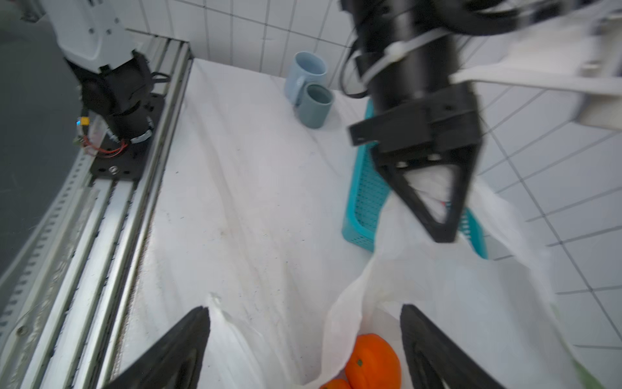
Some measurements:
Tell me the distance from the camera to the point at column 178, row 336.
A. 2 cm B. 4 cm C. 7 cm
C
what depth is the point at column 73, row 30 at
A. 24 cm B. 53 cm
A
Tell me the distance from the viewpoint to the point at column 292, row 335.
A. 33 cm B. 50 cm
A
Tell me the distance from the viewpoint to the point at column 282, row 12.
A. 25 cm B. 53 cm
B
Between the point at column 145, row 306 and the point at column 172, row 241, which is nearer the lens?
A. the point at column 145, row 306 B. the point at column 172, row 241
A
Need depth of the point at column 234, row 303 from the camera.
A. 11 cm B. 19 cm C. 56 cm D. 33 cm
D
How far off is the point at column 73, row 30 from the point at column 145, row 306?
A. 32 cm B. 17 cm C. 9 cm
A
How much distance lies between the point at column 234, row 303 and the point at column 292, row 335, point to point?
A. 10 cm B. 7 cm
A
